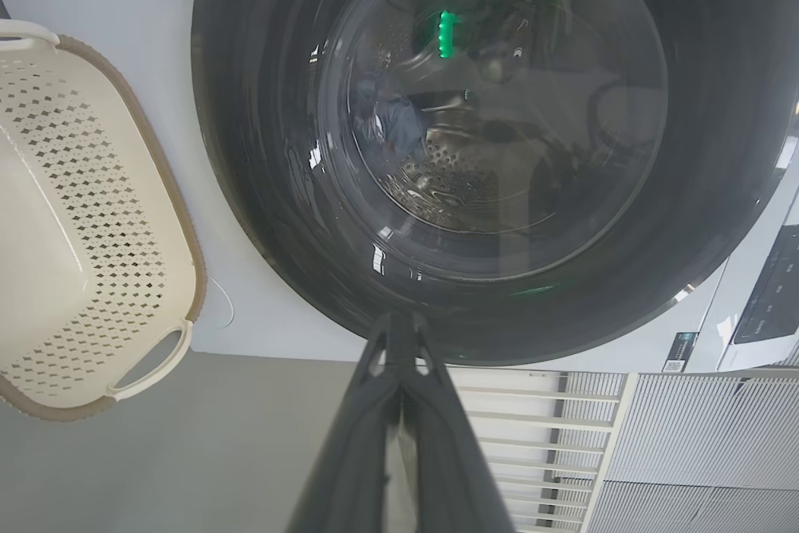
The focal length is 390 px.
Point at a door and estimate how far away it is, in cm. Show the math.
Location: (259, 175)
Endpoints: (214, 170), (777, 170)
Size in the image = 777 - 214 = 563 px
Actual size ≈ 45.6 cm
Distance = focal length × actual size / size in the image = 390 × 45.6 / 563 = 31.6 cm
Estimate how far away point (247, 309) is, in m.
0.505
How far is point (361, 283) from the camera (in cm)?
39.2
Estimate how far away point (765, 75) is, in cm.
25.6
